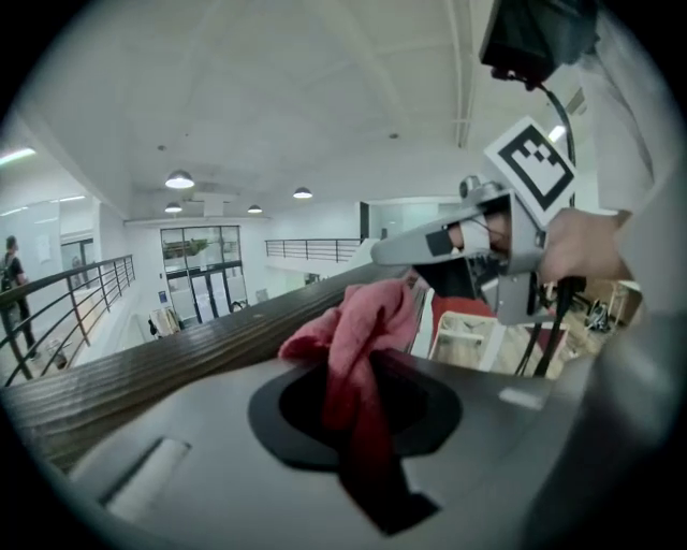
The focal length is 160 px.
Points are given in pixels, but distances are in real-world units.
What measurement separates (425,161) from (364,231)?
284.8 cm

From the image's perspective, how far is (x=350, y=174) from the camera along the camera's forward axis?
173.68 inches

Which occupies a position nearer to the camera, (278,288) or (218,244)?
(218,244)

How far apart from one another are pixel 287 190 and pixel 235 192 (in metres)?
2.154

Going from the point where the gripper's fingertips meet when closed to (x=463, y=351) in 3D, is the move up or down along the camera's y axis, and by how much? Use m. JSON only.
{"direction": "down", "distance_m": 0.763}

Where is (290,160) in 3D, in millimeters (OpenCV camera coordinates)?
(-1630, -3220, 4187)

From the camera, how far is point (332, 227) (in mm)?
5596

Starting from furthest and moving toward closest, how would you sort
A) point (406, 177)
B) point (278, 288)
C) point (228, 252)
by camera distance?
point (278, 288) > point (228, 252) > point (406, 177)

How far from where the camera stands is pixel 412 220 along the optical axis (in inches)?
216.60

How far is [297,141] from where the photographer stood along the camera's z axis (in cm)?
335.6

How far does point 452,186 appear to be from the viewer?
3324mm

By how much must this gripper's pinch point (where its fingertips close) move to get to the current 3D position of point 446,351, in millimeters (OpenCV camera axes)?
(965, 757, 1179)

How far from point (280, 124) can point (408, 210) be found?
480.0 cm

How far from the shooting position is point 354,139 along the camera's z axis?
3.396 metres

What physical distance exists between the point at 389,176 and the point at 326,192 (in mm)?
2121

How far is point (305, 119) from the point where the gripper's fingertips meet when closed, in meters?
4.141

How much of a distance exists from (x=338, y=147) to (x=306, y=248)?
3763 mm

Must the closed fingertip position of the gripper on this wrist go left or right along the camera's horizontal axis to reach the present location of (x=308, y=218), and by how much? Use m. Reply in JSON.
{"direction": "left", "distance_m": 1.416}

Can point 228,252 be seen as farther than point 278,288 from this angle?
No

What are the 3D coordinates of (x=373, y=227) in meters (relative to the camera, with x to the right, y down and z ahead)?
(1.084, -1.540, 5.977)

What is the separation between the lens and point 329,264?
580.0 cm

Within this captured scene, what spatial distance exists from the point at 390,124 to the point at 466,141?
1.806 metres

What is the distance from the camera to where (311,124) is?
2.788 m

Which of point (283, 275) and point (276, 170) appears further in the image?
point (283, 275)

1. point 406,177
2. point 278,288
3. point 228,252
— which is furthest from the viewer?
point 278,288

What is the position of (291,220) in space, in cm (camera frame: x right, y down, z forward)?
(-228.0, -200.9, 657.1)

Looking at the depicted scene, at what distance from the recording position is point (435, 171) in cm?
336.8
